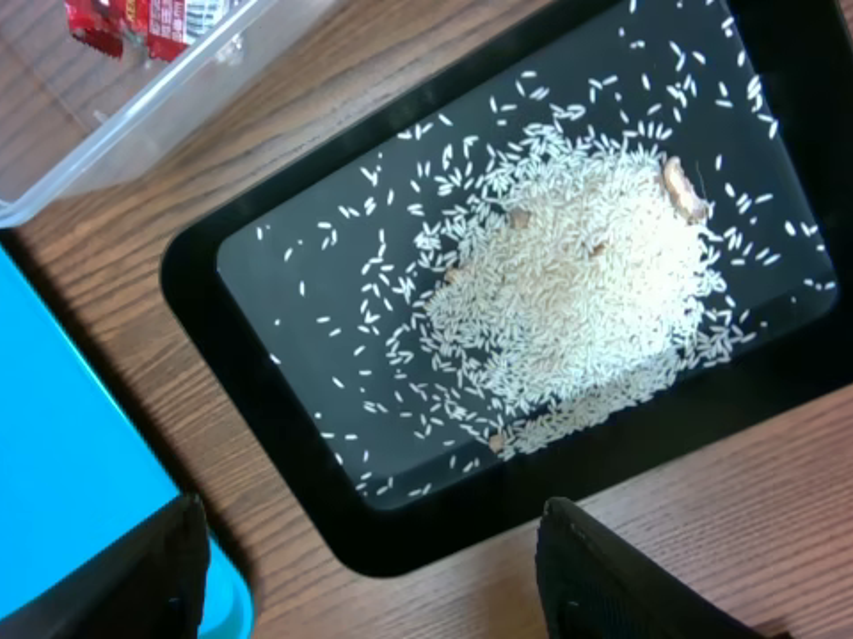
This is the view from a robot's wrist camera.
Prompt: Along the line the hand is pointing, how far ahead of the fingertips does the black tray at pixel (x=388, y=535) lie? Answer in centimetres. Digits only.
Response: 15.2

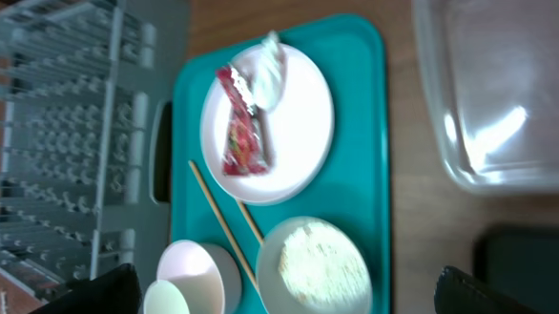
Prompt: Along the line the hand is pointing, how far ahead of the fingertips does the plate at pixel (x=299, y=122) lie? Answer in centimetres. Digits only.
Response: 27.2

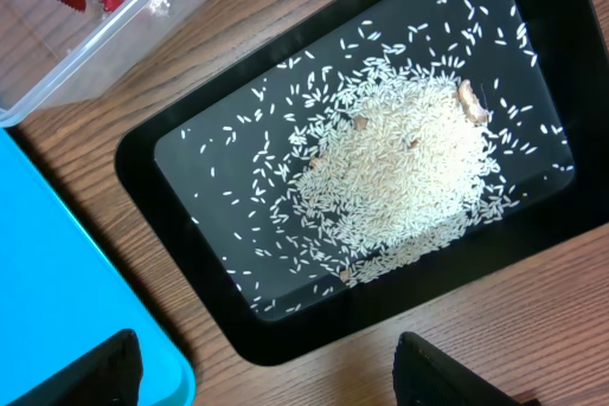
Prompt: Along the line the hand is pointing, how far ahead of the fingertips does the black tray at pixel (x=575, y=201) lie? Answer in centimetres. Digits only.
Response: 16.5

